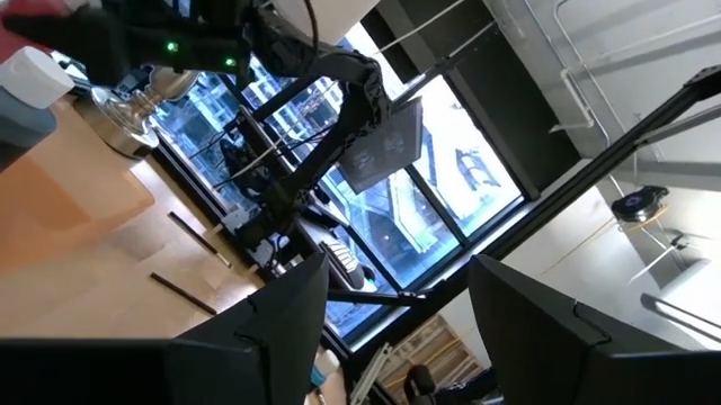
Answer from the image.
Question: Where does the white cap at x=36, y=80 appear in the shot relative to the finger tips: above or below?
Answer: In the shot, the white cap at x=36, y=80 is above the finger tips.

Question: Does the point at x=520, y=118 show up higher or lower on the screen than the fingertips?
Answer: The point at x=520, y=118 is higher in the frame.

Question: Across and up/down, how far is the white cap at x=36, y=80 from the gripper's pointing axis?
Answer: The in-plane displacement from the gripper axis to the white cap at x=36, y=80 amounts to 19.1 cm to the left and 5.3 cm up.

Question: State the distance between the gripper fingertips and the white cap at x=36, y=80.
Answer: Measured from the fingertips, the white cap at x=36, y=80 is 22.9 cm away.

